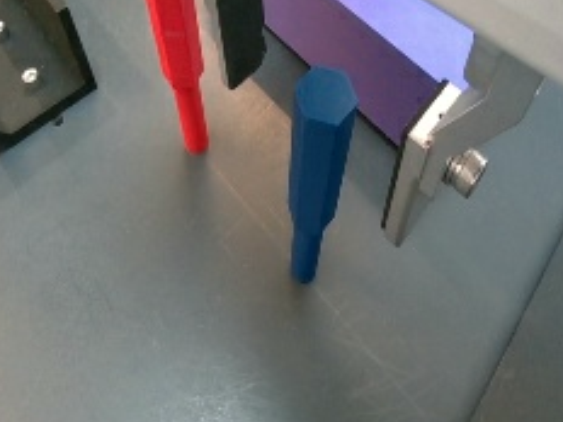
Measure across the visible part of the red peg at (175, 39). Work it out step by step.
True span ≈ 2.0 cm
Opposite edges: (158, 43), (198, 34)
Apparent span = √((198 − 158)² + (43 − 34)²) = 41 px
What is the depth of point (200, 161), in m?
0.24
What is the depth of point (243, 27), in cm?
15.9
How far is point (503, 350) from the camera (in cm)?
20.2
